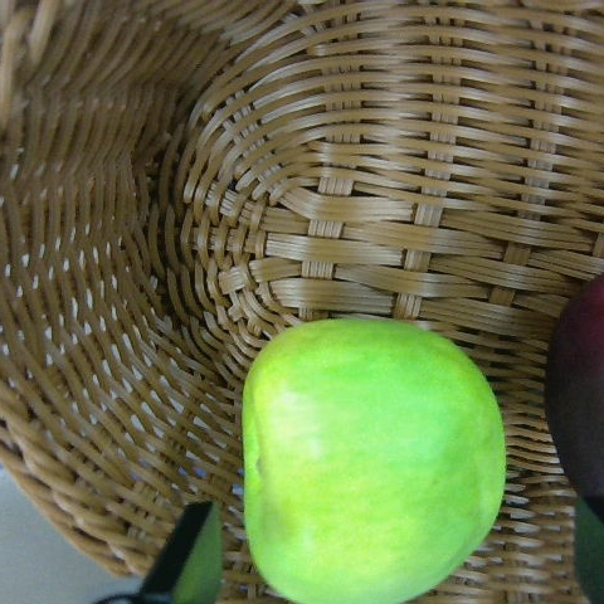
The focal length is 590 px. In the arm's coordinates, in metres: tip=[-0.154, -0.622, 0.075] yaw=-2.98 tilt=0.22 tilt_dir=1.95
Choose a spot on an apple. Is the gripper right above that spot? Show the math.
Apple: at (376, 456)
Where the gripper would land: (393, 514)
Offset right in the picture ≈ -0.004 m
Offset up in the picture ≈ 0.019 m
Picture right, in the arm's axes = (cos(yaw), sin(yaw)) = (cos(-2.98), sin(-2.98)) = (-0.987, -0.161)
Picture up, in the arm's axes = (-sin(yaw), cos(yaw)) = (0.161, -0.987)
Move = offset right × picture right + offset up × picture up = -0.004 × (-0.987, -0.161) + 0.019 × (0.161, -0.987) = (0.007, -0.018) m
New position = tip + move = (-0.154, -0.622) + (0.007, -0.018) = (-0.147, -0.640) m
Length of the move = √(0.007² + (-0.018)²) = 0.019 m
Lined up (within 0.02 m)? 0.019 < 0.02, so yes
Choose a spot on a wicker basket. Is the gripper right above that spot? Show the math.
Wicker basket: at (184, 179)
Where the gripper would land: (393, 514)
Offset right in the picture ≈ -0.061 m
Offset up in the picture ≈ 0.085 m
Picture right, in the arm's axes = (cos(yaw), sin(yaw)) = (cos(-2.98), sin(-2.98)) = (-0.987, -0.161)
Picture up, in the arm's axes = (-sin(yaw), cos(yaw)) = (0.161, -0.987)
Move = offset right × picture right + offset up × picture up = -0.061 × (-0.987, -0.161) + 0.085 × (0.161, -0.987) = (0.074, -0.074) m
New position = tip + move = (-0.154, -0.622) + (0.074, -0.074) = (-0.080, -0.696) m
Length of the move = √(0.074² + (-0.074)²) = 0.105 m
Lined up (within 0.02 m)? 0.105 ≥ 0.02, so no
